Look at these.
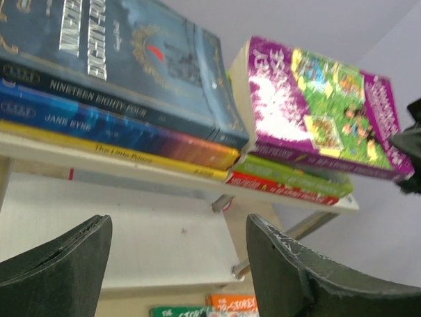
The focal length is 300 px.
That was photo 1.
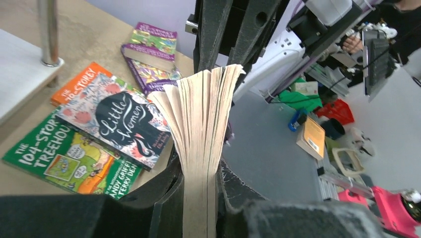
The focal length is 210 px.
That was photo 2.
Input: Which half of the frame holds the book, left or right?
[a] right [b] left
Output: b
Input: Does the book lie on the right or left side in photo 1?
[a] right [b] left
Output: a
